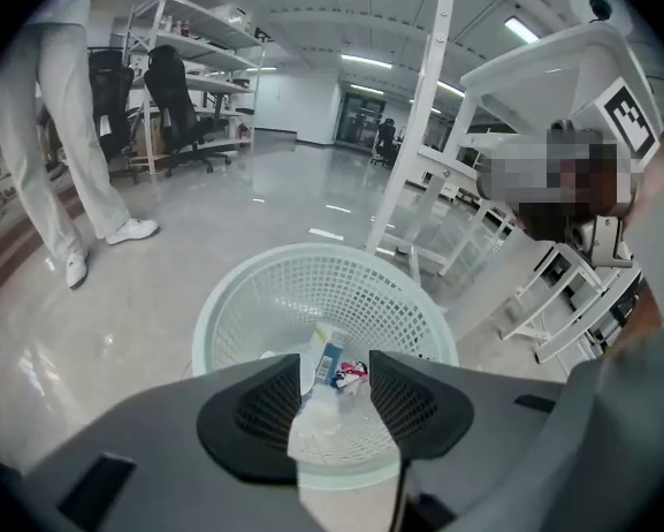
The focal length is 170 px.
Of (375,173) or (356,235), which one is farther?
(375,173)

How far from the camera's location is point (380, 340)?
0.290 m

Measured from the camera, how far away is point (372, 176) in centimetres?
231.0

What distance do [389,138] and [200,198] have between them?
425.7 centimetres

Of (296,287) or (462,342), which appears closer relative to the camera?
(296,287)

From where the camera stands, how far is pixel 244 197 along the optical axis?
94.9cm

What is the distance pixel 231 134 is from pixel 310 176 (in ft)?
8.135

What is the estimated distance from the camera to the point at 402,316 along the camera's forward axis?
0.861 ft

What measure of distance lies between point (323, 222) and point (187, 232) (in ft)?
2.084

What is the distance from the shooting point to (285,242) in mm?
681

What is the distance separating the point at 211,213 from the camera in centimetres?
75.0

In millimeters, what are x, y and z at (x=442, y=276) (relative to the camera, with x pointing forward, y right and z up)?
(768, 545, -53)

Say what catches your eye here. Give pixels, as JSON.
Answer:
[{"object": "pale crumpled scrap", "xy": [315, 422]}, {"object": "bin", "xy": [254, 295]}]

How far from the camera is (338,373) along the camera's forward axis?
29.2cm

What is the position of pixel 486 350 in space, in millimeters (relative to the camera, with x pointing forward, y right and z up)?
(478, 578, -318)

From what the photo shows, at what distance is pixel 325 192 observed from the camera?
127.1 centimetres

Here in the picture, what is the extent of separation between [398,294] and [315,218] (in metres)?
0.728

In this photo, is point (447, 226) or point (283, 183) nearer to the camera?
point (283, 183)
